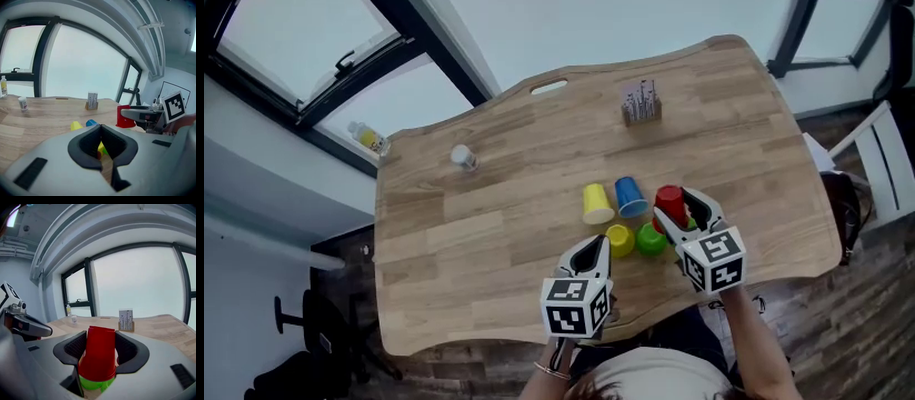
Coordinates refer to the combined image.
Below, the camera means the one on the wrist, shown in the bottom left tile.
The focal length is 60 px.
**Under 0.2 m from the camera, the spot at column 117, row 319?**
no

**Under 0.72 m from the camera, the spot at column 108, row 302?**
no

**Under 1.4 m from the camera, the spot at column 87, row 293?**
yes

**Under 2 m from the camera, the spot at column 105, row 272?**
yes

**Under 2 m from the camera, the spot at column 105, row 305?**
yes

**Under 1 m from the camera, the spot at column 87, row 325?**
yes

